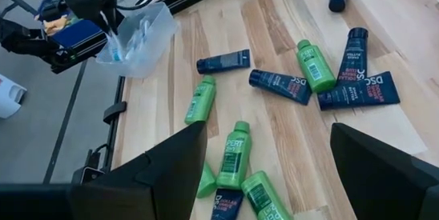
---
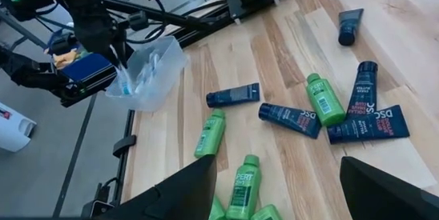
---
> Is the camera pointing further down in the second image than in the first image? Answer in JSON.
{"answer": "no"}
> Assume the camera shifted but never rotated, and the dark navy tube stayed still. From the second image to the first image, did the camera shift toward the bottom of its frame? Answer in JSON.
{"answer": "yes"}
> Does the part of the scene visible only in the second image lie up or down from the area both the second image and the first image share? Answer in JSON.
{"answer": "up"}
